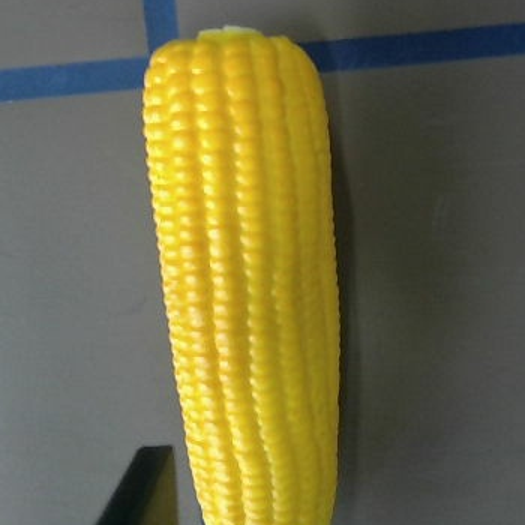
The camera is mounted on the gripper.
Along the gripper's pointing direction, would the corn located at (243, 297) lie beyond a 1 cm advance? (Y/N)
Y

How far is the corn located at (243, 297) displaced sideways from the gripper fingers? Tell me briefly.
Should be 3.4 cm left.

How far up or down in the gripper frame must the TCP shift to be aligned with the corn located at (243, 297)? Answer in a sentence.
Move 3.3 cm up.

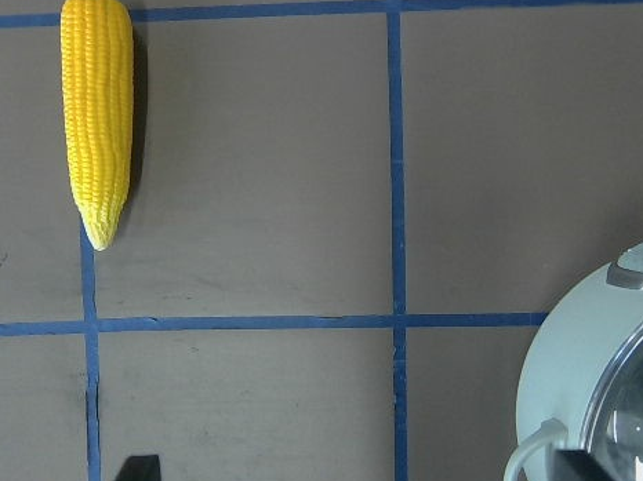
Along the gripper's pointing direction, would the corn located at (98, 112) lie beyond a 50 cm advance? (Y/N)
N

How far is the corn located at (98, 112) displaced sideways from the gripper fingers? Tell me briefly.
Should be 15.6 cm left.

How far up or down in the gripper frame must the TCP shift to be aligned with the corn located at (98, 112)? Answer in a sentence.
Move 11.5 cm up.

